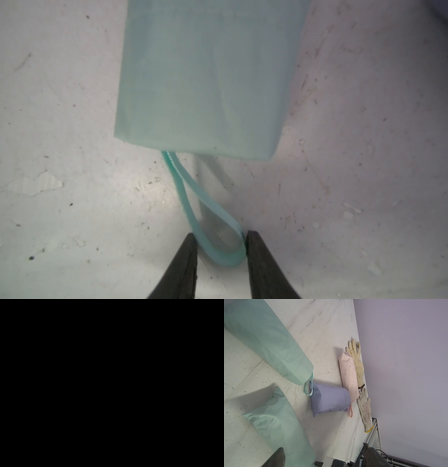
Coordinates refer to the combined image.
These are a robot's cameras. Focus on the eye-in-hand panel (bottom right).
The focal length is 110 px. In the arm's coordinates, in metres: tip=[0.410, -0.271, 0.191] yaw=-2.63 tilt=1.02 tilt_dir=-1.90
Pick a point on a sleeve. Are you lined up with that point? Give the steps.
Sleeve: pixel (277, 426)
Where the gripper would land if lowered vertically: (260, 430)
Offset right in the picture ≈ 0.023 m
Offset up in the picture ≈ 0.004 m
Picture right, in the arm's axes = (cos(yaw), sin(yaw)) = (cos(-2.63), sin(-2.63)) = (-0.872, -0.490)
Picture up, in the arm's axes = (-sin(yaw), cos(yaw)) = (0.490, -0.872)
Move = offset right · picture right + offset up · picture up = 0.023 · (-0.872, -0.490) + 0.004 · (0.490, -0.872) = (-0.018, -0.015) m
New position = tip + move = (0.410, -0.271) + (-0.018, -0.015) = (0.392, -0.286) m
Distance to move = √((-0.018)² + (-0.015)²) = 0.023 m
Lined up (within 0.02 m)? 0.023 ≥ 0.02, so no
